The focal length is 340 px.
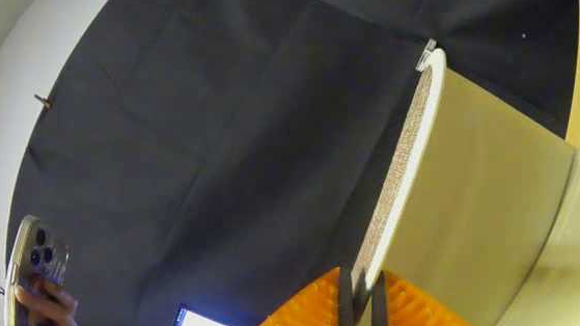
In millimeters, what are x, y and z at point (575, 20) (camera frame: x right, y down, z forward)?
(700, -410, 559)

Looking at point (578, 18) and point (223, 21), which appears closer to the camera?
point (578, 18)

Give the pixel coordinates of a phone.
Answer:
[33,287]

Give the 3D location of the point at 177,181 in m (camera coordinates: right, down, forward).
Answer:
(-0.318, 0.062, 0.926)

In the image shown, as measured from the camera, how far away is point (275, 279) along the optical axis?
0.84m

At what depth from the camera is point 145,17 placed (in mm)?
1077

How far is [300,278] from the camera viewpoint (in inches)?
32.76

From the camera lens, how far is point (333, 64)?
935mm

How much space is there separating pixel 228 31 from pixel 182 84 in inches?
9.57

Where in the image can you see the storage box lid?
[409, 161]

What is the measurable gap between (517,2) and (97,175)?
1339 millimetres

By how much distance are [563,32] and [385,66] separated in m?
0.53

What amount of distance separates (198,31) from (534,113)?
1.10 metres

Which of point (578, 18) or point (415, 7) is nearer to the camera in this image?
point (578, 18)

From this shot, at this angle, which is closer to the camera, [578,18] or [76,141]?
[578,18]

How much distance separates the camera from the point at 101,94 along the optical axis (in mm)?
1029

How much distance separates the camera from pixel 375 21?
36.78 inches

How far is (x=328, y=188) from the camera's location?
876 mm

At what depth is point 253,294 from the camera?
0.84 metres
